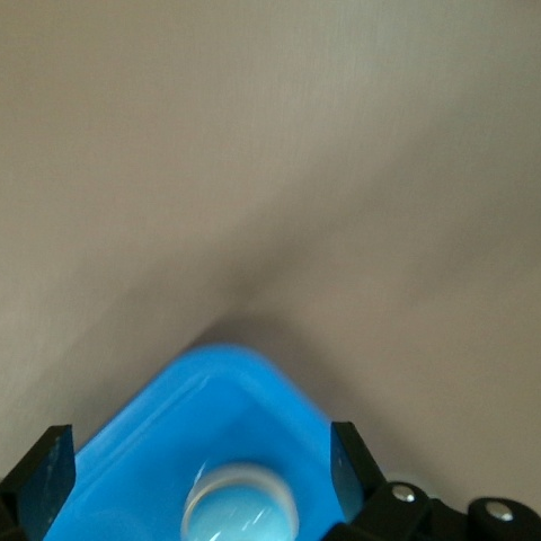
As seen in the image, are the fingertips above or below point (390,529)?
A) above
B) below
A)
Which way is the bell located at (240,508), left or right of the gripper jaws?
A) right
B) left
A)
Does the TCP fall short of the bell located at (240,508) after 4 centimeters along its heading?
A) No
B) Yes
B)
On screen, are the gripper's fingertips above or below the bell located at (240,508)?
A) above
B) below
A)
